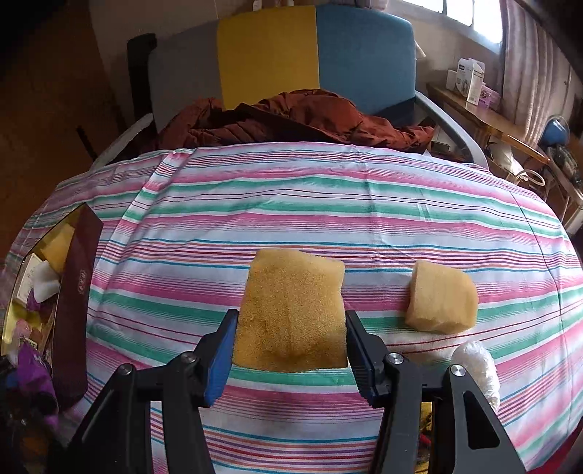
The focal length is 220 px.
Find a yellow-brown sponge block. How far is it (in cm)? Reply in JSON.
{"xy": [292, 321], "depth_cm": 10.4}
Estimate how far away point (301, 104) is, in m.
0.410
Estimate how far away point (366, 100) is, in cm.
66.2
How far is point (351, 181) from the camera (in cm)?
28.1
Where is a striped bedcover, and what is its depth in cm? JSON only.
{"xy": [187, 219], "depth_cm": 25.9}
